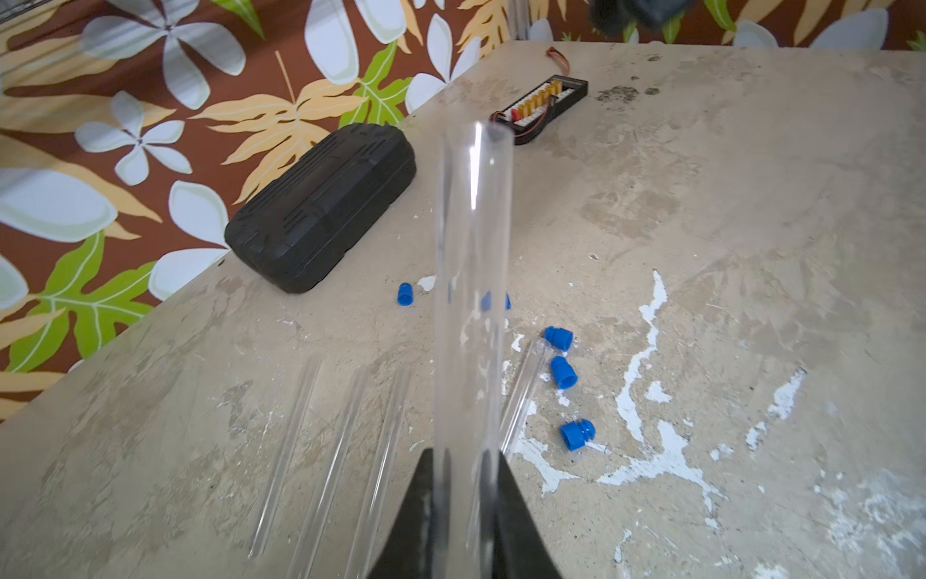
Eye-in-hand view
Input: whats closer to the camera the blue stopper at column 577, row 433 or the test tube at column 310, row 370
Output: the blue stopper
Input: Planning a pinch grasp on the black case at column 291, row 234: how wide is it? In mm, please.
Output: 138 mm
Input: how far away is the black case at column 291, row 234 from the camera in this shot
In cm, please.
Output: 35.4 cm
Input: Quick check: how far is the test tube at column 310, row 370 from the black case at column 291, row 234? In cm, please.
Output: 13.9 cm
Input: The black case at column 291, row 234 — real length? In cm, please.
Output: 24.2 cm
